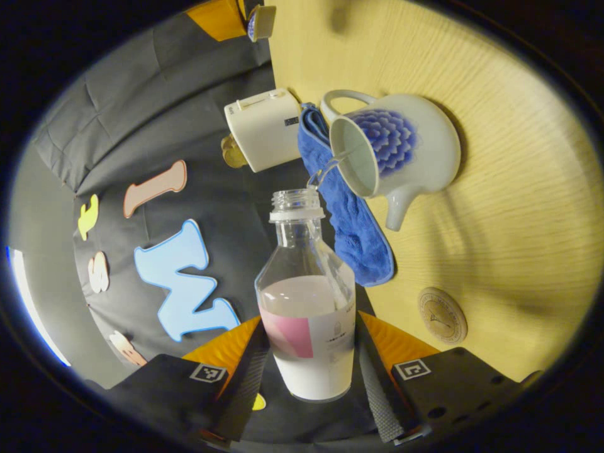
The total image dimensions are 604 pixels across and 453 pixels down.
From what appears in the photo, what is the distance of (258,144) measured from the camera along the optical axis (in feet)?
1.326

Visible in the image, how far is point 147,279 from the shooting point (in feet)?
1.556

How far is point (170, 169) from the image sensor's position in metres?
0.435

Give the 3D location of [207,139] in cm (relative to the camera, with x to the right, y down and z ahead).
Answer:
(-24.7, -25.7, 44.1)

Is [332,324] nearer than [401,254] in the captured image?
Yes

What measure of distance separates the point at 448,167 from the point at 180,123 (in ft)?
1.949

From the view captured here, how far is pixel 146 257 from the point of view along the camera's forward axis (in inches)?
18.68

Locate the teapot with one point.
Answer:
(397,154)

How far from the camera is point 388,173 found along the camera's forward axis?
100mm

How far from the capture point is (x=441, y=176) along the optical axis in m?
0.103

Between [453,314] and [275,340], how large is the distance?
8.18 inches

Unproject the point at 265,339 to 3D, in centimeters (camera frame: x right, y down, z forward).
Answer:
(-2.3, 8.1, 10.7)

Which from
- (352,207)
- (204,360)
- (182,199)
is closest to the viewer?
(204,360)

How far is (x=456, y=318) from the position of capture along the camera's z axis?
6.24 inches

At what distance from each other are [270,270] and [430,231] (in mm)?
172

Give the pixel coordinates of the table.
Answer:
(504, 207)

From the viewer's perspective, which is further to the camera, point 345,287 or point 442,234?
point 442,234

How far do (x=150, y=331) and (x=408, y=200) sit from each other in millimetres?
817

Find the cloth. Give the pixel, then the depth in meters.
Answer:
(350, 219), 0.346 meters

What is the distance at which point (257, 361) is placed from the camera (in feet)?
0.277
